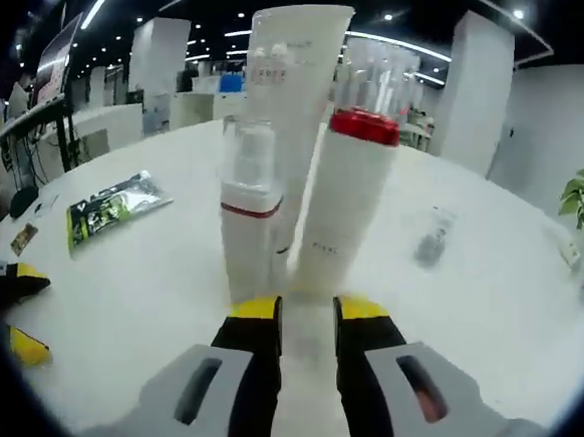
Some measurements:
Operator: camera distance: the surface at (262, 251) less than the surface at (199, 79)?
Robot: yep
Operator: camera distance: the surface at (199, 80) less than the surface at (203, 56)?
Robot: yep
Operator: camera distance: the surface at (427, 165) less than the surface at (127, 225)?
Robot: nope
Operator: What is the distance between the camera and the surface at (174, 64)? Reply in plain English.
Robot: Along the camera's viewing axis, the surface at (174, 64) is 3.24 meters out.
